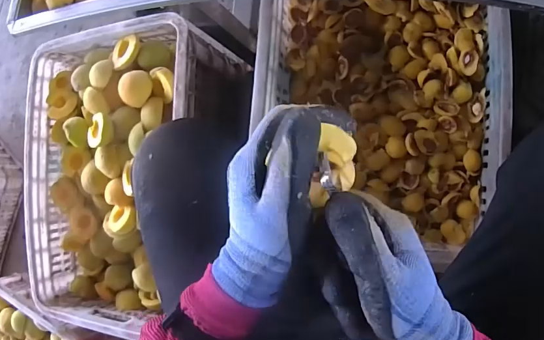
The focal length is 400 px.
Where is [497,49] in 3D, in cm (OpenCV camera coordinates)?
(30.7, -17.1, 46.9)

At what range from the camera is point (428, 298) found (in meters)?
0.234

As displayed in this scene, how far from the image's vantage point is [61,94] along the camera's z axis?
68.9 centimetres

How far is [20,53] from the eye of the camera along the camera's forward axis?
1081 millimetres

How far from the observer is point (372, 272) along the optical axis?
229 mm

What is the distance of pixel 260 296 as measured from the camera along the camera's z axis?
26.4cm

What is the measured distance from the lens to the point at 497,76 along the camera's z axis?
1.531ft

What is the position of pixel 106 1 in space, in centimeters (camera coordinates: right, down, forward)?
(-19.2, -20.0, 41.2)

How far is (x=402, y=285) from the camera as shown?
228 mm

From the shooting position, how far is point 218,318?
26.9 cm

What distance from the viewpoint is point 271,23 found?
549 mm
